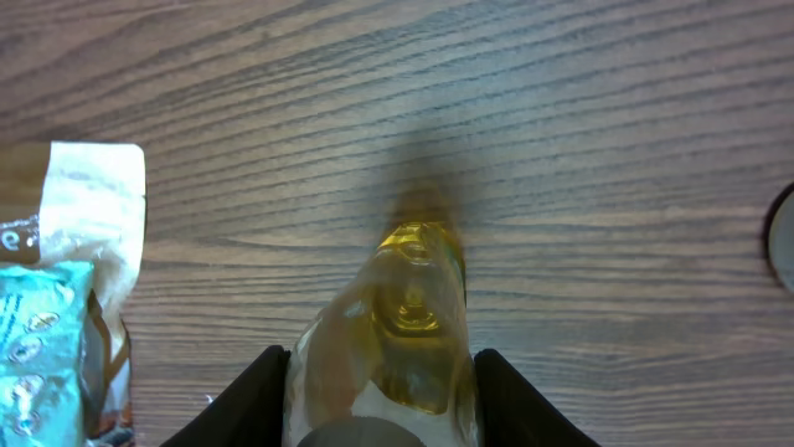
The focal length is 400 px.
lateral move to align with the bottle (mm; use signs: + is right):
-2
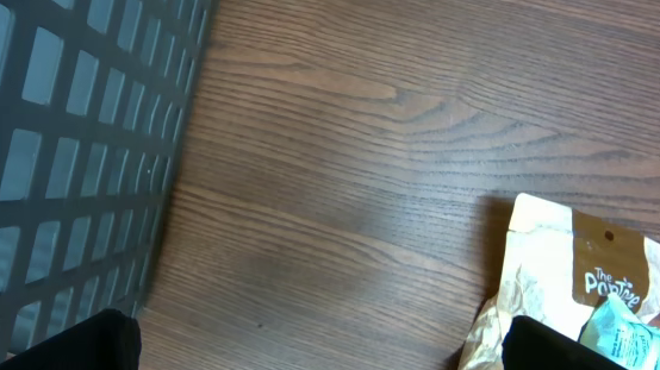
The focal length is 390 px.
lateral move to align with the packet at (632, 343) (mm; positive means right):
195
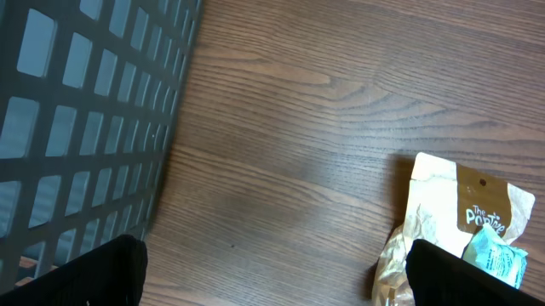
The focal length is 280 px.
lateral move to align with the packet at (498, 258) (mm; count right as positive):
195
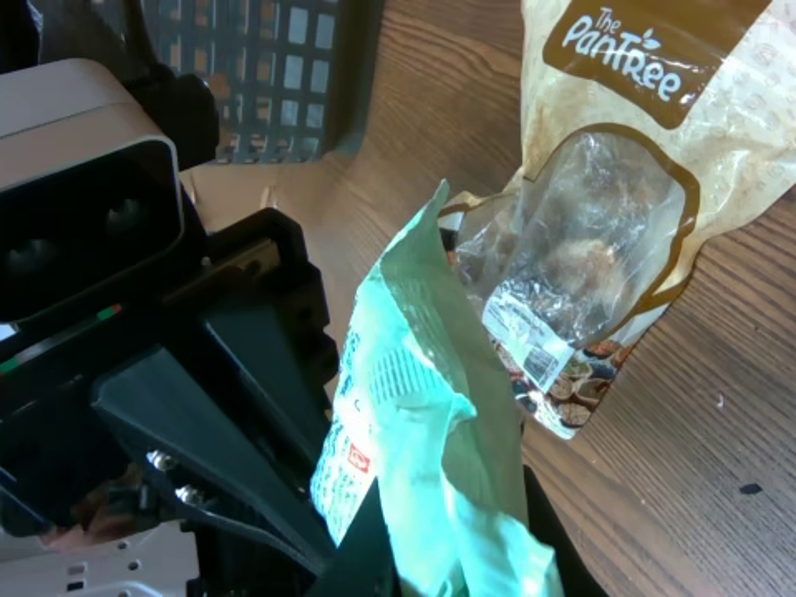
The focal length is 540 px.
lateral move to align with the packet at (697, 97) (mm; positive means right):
77
